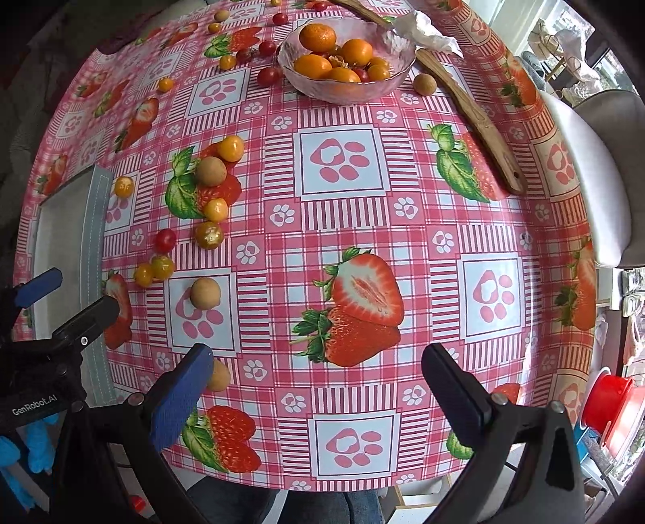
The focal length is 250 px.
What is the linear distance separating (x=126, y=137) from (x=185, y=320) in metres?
0.265

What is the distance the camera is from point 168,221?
20.2 centimetres

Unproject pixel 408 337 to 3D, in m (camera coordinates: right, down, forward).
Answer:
(0.070, 0.047, 0.177)

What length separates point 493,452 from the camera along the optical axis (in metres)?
0.041

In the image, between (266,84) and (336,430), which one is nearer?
(336,430)

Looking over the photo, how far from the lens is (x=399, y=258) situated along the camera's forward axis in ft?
0.593

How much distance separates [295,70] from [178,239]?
0.636 ft

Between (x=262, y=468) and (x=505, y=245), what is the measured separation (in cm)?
30.0

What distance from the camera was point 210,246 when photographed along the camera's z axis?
18.3cm

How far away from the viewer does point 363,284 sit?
0.181 m

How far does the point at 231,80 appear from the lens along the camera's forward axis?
21.0cm

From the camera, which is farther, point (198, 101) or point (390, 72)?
point (198, 101)

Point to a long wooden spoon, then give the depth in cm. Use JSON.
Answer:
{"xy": [472, 117], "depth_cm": 17.4}

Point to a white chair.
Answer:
(592, 177)

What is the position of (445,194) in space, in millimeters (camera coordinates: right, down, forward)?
(109, -68, 181)

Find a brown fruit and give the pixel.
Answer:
(218, 376)

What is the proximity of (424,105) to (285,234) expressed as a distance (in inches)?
7.58

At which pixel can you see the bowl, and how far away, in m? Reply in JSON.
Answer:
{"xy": [347, 86], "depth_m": 0.149}

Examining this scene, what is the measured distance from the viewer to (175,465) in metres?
0.176

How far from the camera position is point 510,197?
0.573 ft
